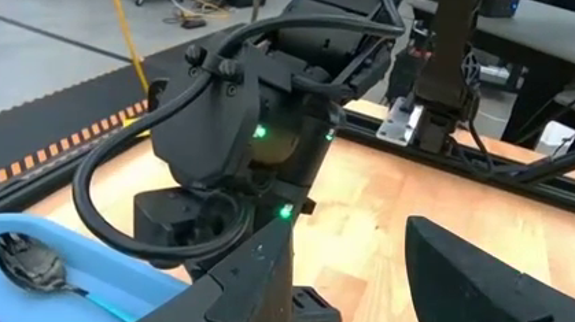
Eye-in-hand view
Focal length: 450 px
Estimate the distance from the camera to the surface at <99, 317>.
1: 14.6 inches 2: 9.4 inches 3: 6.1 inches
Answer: 1
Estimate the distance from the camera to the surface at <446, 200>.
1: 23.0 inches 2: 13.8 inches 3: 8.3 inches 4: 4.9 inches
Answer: 1
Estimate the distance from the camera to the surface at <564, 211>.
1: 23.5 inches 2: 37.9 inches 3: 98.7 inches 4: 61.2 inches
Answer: 1
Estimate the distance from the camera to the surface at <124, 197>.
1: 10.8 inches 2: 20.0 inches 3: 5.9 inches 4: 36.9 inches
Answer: 2
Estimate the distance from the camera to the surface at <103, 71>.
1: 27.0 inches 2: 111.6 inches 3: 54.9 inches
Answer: 2
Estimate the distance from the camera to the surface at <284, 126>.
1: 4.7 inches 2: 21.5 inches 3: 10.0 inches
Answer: 3
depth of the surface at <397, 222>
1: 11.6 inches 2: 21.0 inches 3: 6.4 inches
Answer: 2
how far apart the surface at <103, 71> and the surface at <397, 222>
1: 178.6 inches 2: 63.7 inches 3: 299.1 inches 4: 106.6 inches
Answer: 4
